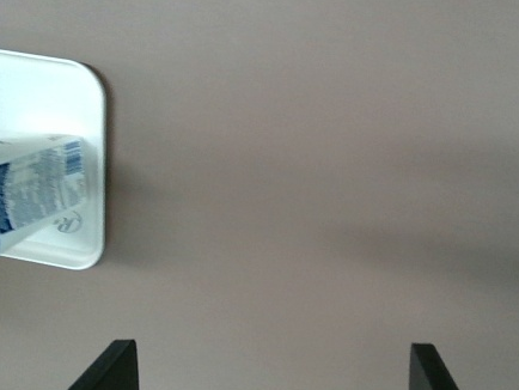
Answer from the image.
Approaching the milk at pixel (x=8, y=202): gripper down or up in the image?
A: down
B: up
B
If the robot picked up the tray at pixel (x=73, y=108), which way would it have to carry it in the image to reach the milk at pixel (x=8, y=202), down or up?
A: up
B: down
B
What sideways direction in this view does the tray at pixel (x=73, y=108) need to be moved for it to be in line with the gripper?
A: left
B: right
B
Which direction in the image should the milk at pixel (x=8, y=202) move to be in line with the gripper? Pick right or left.
A: left
B: right
B
